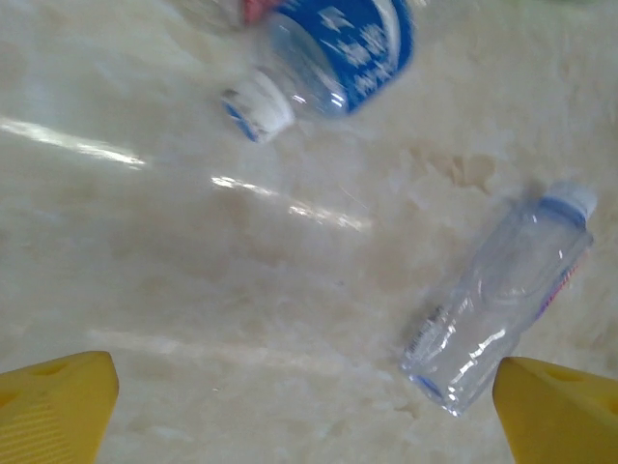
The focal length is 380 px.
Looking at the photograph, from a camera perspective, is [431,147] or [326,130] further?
[431,147]

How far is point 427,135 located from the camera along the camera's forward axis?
25.8 cm

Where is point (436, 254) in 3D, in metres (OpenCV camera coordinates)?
(0.100, 0.014, 0.281)

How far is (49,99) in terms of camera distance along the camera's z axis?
185 mm

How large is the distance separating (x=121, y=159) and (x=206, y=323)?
10.7 cm

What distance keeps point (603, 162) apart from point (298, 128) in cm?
27.3

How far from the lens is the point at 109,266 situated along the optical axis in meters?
0.210

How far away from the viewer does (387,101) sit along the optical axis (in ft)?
0.797

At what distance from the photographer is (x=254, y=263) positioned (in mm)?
237

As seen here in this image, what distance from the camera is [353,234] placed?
25.5cm

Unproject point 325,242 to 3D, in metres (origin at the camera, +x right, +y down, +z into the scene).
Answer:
(0.015, 0.005, 0.250)

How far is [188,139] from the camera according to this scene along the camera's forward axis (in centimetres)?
21.0

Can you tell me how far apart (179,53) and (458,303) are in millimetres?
247

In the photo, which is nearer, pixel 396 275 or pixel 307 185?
pixel 307 185

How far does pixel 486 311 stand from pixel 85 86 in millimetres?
279

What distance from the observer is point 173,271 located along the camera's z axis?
222 millimetres

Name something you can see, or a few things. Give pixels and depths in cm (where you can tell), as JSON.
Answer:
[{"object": "blue-labelled bottle", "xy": [338, 43], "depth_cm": 16.3}, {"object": "table", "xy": [193, 271], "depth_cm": 22.5}, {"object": "clear bottle", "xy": [502, 300]}]

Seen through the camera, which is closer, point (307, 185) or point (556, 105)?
point (307, 185)
